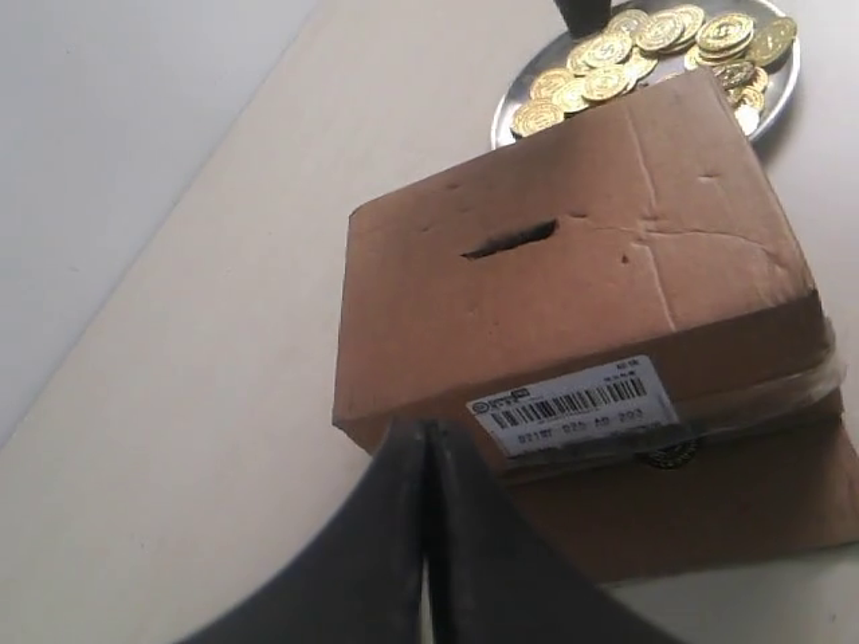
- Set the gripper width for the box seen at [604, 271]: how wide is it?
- 19.4 cm
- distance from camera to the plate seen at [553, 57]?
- 53.1 cm
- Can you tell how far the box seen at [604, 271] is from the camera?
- 26.5 cm
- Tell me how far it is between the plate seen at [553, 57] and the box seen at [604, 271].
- 32.2 cm
